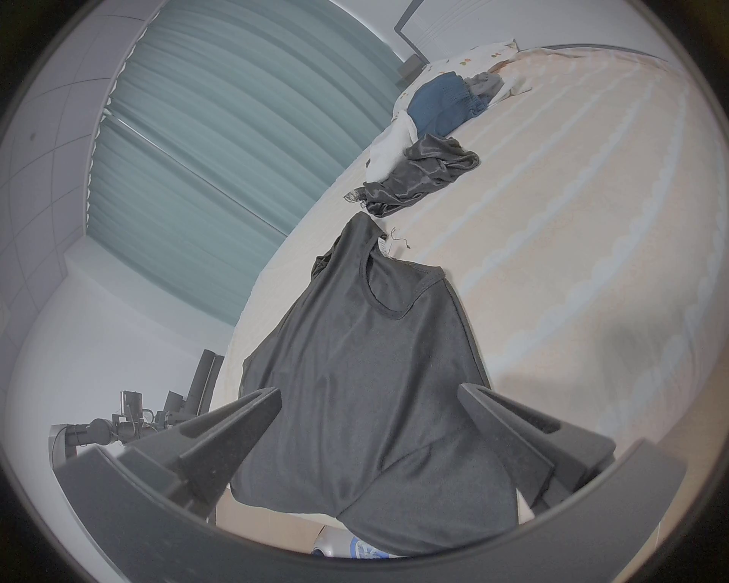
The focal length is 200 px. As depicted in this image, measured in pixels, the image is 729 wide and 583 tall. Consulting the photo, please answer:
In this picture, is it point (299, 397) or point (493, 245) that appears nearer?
point (493, 245)

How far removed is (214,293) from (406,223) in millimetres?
2517

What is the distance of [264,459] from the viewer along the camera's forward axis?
0.793ft

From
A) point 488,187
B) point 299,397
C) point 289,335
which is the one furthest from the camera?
point 289,335

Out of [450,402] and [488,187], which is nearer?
[450,402]

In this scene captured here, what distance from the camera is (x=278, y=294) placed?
2.205 ft

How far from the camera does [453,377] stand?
0.132 meters

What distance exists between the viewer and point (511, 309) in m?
0.131

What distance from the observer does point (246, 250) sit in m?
1.736

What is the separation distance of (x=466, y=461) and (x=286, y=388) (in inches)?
11.62

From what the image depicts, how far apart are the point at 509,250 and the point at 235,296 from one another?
254.1 centimetres

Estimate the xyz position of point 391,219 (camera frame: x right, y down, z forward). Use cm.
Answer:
(4.9, -12.9, 34.1)

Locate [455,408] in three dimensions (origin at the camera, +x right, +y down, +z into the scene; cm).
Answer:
(6.4, 8.2, 11.8)

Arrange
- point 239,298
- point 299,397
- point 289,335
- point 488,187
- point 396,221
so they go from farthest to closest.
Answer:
1. point 239,298
2. point 289,335
3. point 396,221
4. point 299,397
5. point 488,187

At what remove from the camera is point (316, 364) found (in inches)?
10.84

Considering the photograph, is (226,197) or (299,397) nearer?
(299,397)

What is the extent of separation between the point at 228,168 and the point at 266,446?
1855mm

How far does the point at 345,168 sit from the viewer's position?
140.8cm

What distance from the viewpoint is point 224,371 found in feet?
2.705

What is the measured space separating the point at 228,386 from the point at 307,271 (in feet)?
1.858

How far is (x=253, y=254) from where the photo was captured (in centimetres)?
177.0

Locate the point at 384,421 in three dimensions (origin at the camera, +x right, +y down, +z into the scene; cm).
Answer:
(1.8, 11.3, 15.3)

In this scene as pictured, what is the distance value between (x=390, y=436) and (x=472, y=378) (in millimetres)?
82
